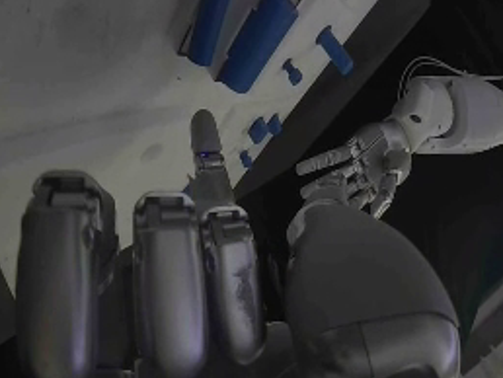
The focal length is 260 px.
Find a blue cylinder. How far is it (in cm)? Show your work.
Location: (264, 30)
Opposite edges: (242, 28), (273, 48)
Span in the image = sqrt((273 - 242)^2 + (48 - 28)^2) = 37 px
Real span ≈ 2.4 cm
Distance from the camera = focal length * real span / span in the image = 260 * 2.4 / 37 = 16.9 cm
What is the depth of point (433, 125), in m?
0.402
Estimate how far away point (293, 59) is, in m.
0.306
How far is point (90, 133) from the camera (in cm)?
15.8
